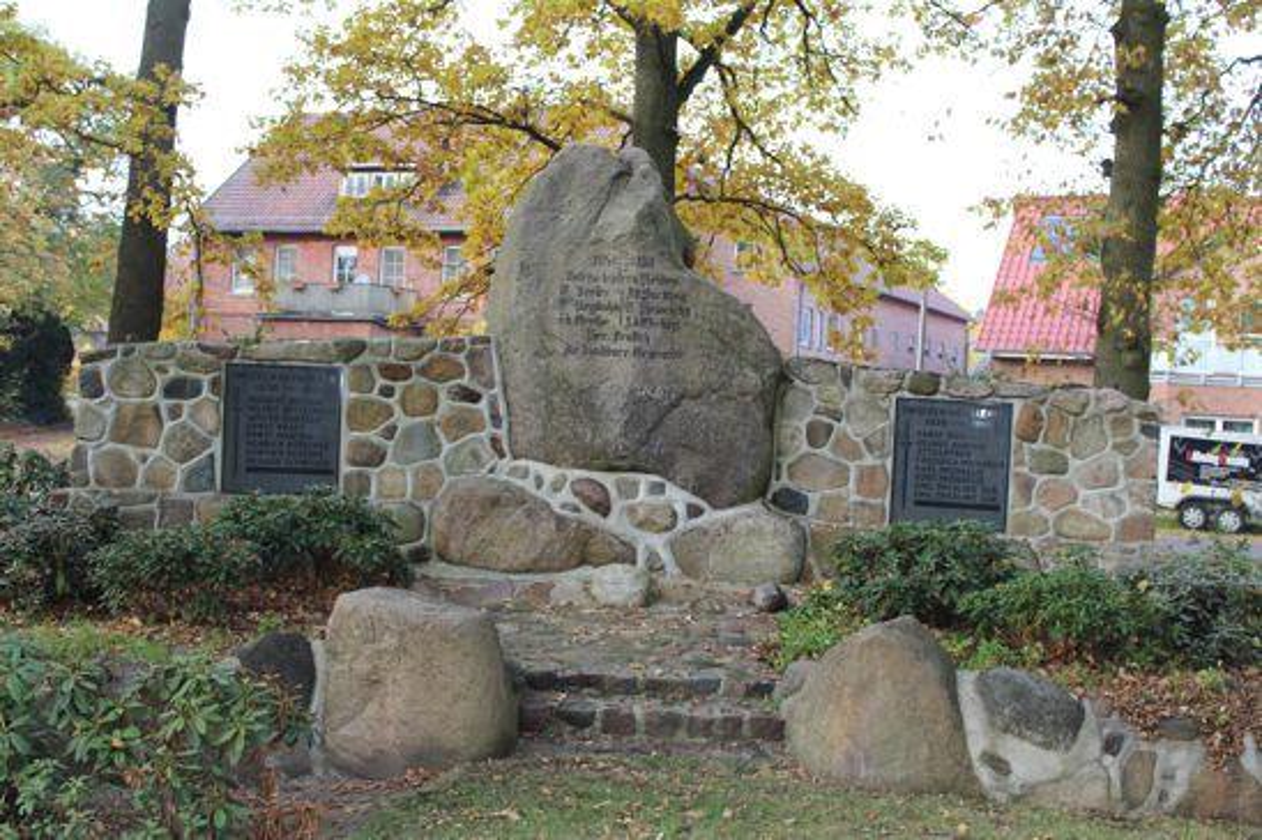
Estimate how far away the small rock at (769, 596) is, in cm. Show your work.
Opposite edges: (749, 597), (788, 597)
Physical size ≈ 26.9 cm
Size in pixels = 788 - 749 = 39 px
Focal length ≈ 1220 px
Distance = focal length · physical size / size in pixels = 1220 · 26.9 / 39 = 841.5 cm
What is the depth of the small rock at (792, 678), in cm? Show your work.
Opposite edges: (806, 658), (777, 702)
Physical size ≈ 27.1 cm
Size in pixels = √((806 - 777)² + (702 - 658)²) = 53 px
Distance = focal length · physical size / size in pixels = 1220 · 27.1 / 53 = 623.8 cm
